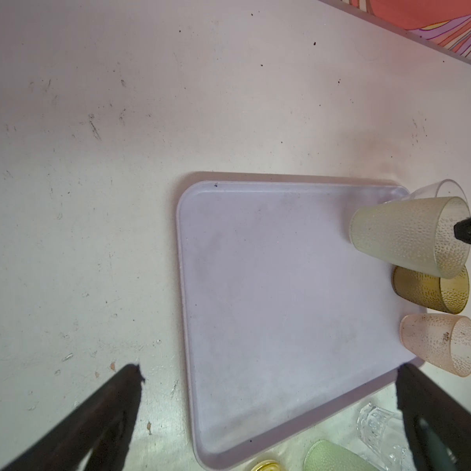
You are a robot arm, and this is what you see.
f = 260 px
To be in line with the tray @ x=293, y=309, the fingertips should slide 0.033 m to the right.
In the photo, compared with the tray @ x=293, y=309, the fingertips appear lower.
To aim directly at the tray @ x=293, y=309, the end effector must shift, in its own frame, down.
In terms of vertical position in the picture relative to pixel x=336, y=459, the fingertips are further up.
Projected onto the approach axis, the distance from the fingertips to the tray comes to 0.182 m.
